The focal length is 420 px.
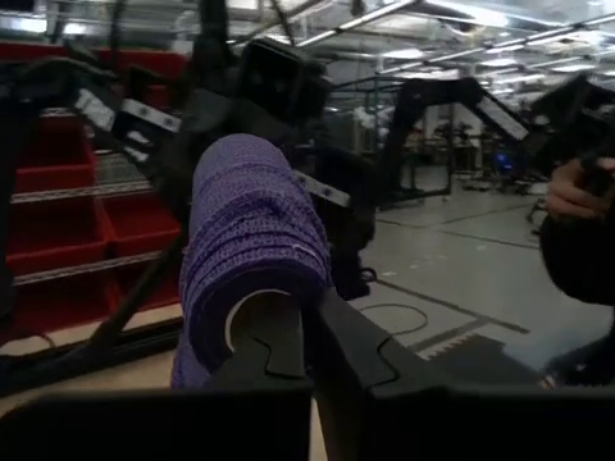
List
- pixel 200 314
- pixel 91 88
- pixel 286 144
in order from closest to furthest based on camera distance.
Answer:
pixel 200 314, pixel 286 144, pixel 91 88

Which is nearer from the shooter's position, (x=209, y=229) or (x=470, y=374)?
(x=209, y=229)

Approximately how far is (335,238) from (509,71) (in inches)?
207.83

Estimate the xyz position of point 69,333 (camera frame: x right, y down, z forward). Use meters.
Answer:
(-0.384, 0.167, 0.637)

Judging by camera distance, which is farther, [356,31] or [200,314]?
[356,31]

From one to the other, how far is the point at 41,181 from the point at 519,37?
5.31 metres

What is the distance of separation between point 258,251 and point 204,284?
1.5 centimetres

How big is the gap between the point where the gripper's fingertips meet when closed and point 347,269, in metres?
0.68

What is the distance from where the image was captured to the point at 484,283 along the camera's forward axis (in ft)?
10.05

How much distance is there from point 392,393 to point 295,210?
64 millimetres

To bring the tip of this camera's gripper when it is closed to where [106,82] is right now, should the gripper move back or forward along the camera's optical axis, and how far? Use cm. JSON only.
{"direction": "forward", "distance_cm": 26.9}

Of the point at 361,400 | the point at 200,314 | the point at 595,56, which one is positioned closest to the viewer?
the point at 361,400

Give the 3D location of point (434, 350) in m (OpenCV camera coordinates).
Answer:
(0.640, 0.607, 2.136)

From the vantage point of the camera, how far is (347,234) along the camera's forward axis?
0.76 meters

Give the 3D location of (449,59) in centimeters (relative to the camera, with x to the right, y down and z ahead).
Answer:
(168.6, -204.9, 509.2)

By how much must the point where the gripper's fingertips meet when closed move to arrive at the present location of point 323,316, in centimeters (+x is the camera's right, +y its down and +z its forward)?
(0.1, -0.2, -2.4)

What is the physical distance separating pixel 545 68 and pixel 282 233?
5.98 metres

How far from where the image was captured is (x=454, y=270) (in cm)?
336.6

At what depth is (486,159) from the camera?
5.37 metres

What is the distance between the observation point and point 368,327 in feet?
0.26

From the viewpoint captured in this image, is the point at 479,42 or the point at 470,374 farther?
the point at 479,42

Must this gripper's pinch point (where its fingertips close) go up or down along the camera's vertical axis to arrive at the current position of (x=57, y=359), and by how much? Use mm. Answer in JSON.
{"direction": "down", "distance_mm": 156}

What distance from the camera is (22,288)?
154.5cm

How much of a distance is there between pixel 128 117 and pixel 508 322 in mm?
2571

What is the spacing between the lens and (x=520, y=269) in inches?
131.03

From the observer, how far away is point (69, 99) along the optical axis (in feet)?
1.25

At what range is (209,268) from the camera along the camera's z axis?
0.319ft
